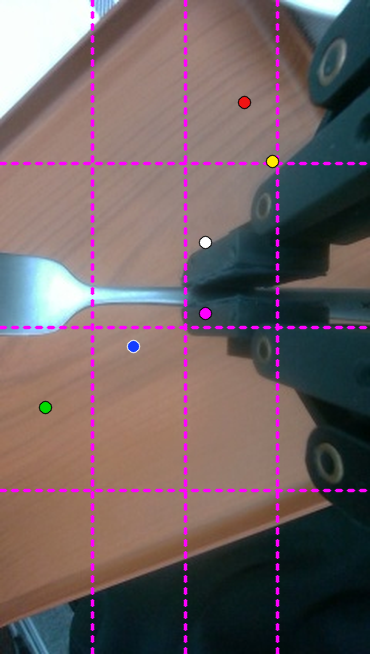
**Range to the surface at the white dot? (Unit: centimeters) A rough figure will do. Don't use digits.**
eighteen centimetres

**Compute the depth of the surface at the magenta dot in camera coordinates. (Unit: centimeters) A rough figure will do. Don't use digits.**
nine centimetres

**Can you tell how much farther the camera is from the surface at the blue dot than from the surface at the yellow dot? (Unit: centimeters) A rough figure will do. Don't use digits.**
three centimetres

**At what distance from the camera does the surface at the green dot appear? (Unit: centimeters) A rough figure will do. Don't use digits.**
twenty-one centimetres

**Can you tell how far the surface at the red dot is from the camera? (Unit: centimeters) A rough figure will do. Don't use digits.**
seventeen centimetres

